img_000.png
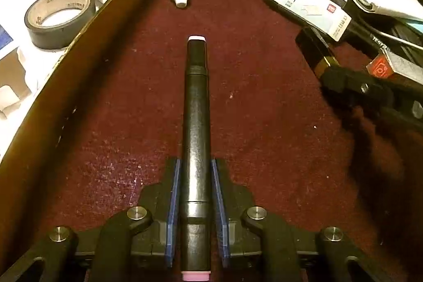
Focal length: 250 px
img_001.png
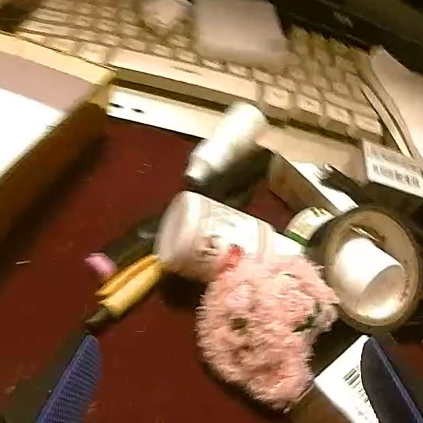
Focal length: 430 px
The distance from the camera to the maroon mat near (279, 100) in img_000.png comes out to 164 mm.
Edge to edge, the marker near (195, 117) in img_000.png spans 14 mm.
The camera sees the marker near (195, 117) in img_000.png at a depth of 133 mm.
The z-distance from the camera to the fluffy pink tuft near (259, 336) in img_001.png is 158 mm.
